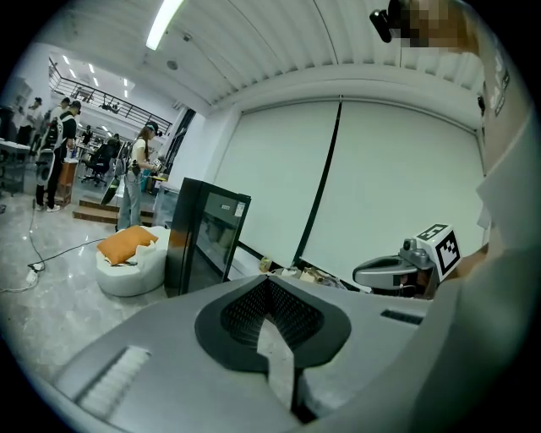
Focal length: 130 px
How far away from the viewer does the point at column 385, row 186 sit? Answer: Somewhere near 89cm.
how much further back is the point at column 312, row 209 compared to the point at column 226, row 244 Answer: Something like 33cm.
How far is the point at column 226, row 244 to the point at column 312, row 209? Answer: The distance is about 83cm.
